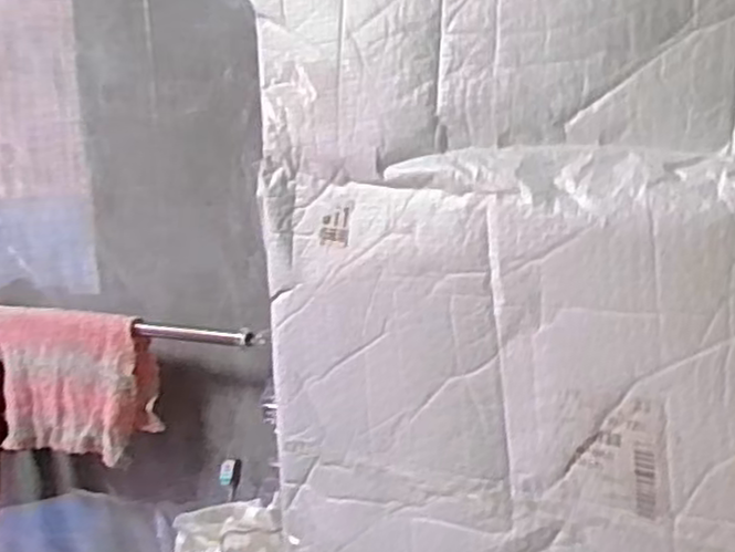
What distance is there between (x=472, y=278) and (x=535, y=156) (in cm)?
8.2

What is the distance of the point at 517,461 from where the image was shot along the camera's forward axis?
517 mm

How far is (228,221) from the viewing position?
0.806m

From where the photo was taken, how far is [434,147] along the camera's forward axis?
1.711 feet

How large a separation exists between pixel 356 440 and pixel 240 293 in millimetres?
266

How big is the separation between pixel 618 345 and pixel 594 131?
0.120m

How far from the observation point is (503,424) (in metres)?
0.517

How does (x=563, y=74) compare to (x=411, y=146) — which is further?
(x=411, y=146)

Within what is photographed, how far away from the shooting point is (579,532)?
0.502 meters

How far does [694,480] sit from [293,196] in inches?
12.76

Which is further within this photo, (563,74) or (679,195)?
(563,74)

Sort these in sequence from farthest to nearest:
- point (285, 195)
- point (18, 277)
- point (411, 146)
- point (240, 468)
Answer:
point (18, 277) > point (240, 468) > point (285, 195) > point (411, 146)

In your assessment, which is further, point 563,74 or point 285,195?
point 285,195

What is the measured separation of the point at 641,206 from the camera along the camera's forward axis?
0.431 m

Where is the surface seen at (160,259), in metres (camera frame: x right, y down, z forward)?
(-0.217, -0.017, 0.870)

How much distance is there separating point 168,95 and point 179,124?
0.031m

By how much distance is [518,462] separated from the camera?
0.518 metres

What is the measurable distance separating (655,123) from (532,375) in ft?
0.522

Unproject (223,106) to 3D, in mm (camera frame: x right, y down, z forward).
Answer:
(-136, -160, 784)

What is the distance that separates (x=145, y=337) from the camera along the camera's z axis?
0.827 metres

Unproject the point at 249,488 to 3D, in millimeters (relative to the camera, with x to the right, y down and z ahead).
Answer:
(-114, 205, 804)

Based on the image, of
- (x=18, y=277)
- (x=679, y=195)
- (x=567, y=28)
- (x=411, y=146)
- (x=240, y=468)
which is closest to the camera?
(x=679, y=195)

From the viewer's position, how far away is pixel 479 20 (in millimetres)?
498
